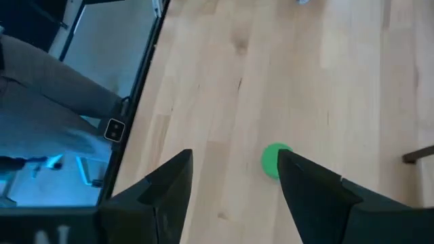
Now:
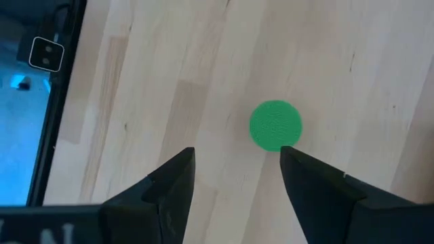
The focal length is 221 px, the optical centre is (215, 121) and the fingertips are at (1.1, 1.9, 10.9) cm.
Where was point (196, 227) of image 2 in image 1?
out of view
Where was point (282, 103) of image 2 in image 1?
[280, 144]
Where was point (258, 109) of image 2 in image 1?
[266, 149]
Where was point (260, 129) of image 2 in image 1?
[269, 164]
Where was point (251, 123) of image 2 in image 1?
[263, 162]
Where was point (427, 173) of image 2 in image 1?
[402, 191]
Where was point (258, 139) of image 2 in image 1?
[269, 173]
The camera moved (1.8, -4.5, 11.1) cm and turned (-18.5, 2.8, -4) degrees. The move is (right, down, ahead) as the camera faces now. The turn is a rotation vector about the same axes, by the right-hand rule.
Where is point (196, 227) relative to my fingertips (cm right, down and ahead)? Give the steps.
Match in image 1: out of view, so can't triangulate
Estimated depth ≈ 29.9 cm
Right of the camera = (x - centre x) * depth / focal length = (196 - 215) * 29.9 / 221 = -2.6 cm
Down from the camera = (y - centre y) * depth / focal length = (227 - 121) * 29.9 / 221 = 14.3 cm
Offset = (right, down, depth) - fingertips = (-2.6, 14.3, 29.9) - (1.1, 1.9, 10.9) = (-3.7, 12.4, 19.0) cm
Between the fingers? no
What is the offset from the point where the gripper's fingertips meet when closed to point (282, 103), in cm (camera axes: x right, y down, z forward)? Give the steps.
Match in image 1: (280, 144)
Lens distortion: small
With the camera's turn undone = (280, 144) rotated by (18.5, -2.8, 4) degrees = (270, 76)
Disparity in y = 76 - 103 = -27 px
Pixels from centre = 76 - 121 = -45 px
Depth = (focal length * move down - pixels from centre * move ahead) / disparity = (221 * (-4.5) - (-45) * 11.1) / (-27) = (-994.5 - (-499.5)) / (-27) = -495 / (-27) = 18.3 cm
Right of the camera = (x - centre x) * depth / focal length = (282 - 215) * 18.3 / 221 = 5.5 cm
Down from the camera = (y - centre y) * depth / focal length = (103 - 121) * 18.3 / 221 = -1.5 cm
Offset = (right, down, depth) - fingertips = (5.5, -1.5, 18.3) - (1.1, 1.9, 10.9) = (4.4, -3.4, 7.4) cm
Between the fingers? no
